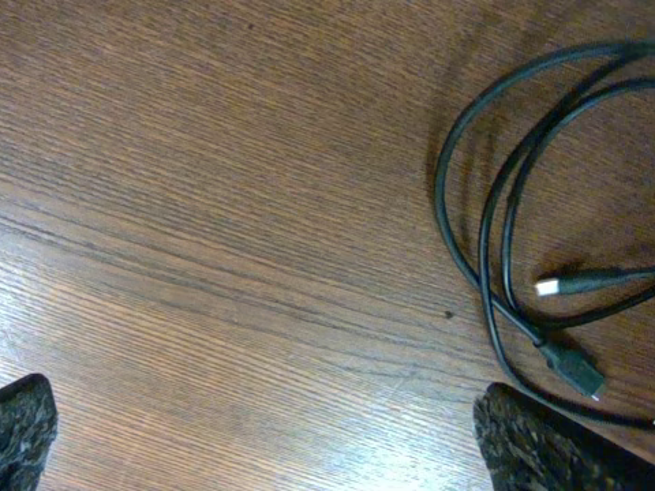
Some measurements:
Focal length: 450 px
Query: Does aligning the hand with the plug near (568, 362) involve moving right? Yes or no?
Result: yes
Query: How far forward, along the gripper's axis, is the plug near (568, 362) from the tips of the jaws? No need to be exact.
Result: The plug near (568, 362): 7 cm.
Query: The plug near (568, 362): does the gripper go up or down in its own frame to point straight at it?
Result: Move down.
